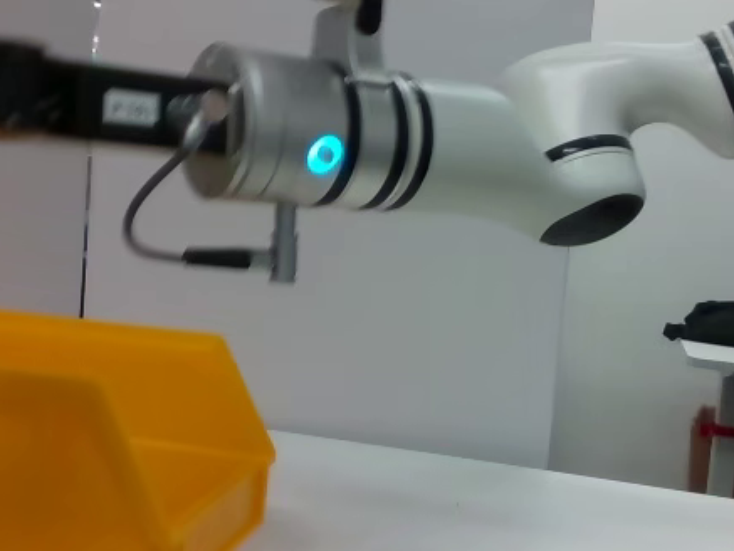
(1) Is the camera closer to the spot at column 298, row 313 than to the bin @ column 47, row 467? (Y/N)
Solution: N
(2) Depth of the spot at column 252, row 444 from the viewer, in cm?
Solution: 54.9 cm
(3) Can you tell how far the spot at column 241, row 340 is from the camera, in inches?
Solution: 34.3 in
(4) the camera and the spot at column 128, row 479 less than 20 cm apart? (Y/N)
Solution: N
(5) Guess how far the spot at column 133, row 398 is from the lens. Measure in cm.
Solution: 55.8 cm
